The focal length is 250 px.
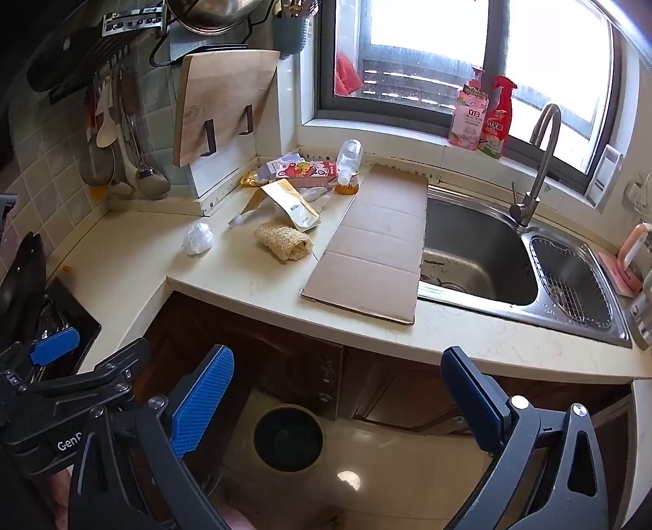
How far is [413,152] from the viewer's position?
2.504 ft

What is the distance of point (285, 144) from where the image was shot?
780 mm

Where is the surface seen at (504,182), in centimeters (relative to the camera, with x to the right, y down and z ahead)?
(62.5, -32.7, 71.3)

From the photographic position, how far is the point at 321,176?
0.652 meters

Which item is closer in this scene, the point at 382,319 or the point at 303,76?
the point at 382,319

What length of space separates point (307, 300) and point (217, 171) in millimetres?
490

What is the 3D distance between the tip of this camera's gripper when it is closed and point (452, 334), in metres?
0.342

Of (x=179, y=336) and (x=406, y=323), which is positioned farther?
(x=179, y=336)

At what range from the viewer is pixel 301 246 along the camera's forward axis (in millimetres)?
505

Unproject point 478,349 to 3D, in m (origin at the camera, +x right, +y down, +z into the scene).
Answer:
(0.256, 0.135, 0.373)

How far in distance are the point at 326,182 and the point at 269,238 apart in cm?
25.8

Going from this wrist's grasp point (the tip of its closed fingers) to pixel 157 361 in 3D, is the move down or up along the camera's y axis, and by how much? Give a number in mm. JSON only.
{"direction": "down", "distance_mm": 196}

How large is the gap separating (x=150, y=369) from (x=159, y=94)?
2.303 feet

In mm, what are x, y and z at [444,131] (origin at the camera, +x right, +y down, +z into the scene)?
(433, -538, 788)

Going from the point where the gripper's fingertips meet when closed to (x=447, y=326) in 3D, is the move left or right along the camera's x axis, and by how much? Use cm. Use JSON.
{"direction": "right", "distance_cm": 20.1}

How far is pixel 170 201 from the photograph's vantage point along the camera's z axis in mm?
615

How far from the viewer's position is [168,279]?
1.549 feet

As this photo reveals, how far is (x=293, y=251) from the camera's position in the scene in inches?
19.81

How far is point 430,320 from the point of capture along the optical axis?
1.347 feet

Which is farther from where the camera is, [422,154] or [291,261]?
[422,154]

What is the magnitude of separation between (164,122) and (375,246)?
0.620 metres

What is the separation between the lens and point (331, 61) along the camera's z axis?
2.415 ft

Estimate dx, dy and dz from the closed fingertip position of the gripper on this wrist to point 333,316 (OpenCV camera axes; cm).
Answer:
(0.2, 3.6, 28.1)

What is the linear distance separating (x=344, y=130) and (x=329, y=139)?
70 mm

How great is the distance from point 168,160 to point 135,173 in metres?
0.169
